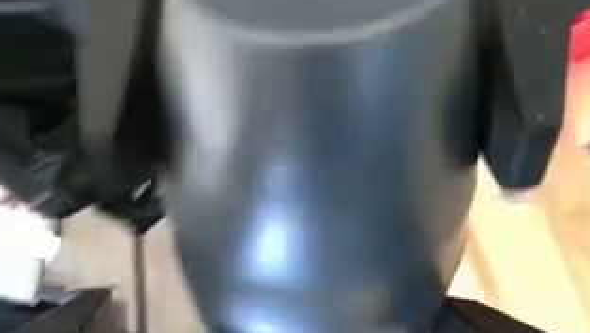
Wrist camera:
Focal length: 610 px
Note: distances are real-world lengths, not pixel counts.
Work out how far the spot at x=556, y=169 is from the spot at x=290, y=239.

399 millimeters

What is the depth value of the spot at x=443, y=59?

72 millimeters

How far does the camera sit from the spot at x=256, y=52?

67 millimeters

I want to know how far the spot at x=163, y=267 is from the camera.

2264 millimeters

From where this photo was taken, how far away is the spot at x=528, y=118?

80 millimeters

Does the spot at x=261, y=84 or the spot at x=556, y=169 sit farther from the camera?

the spot at x=556, y=169

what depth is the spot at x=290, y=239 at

79 millimeters

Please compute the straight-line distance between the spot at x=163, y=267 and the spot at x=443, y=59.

2287 millimeters

